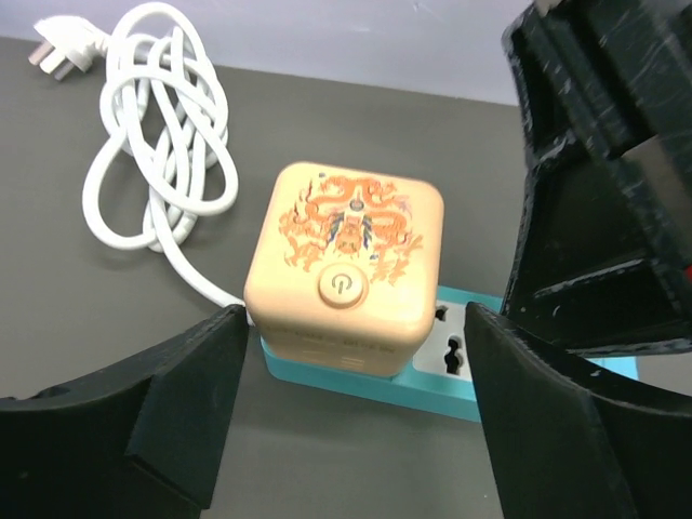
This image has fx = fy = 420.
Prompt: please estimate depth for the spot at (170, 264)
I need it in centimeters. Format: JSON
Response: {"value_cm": 21.7}

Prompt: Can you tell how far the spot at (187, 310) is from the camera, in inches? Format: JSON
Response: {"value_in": 8.1}

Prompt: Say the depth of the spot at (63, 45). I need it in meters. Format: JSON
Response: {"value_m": 0.269}

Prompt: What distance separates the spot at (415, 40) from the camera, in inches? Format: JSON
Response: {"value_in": 12.7}

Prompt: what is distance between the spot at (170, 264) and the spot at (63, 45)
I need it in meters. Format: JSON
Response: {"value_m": 0.176}

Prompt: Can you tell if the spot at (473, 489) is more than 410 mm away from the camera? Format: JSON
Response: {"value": false}

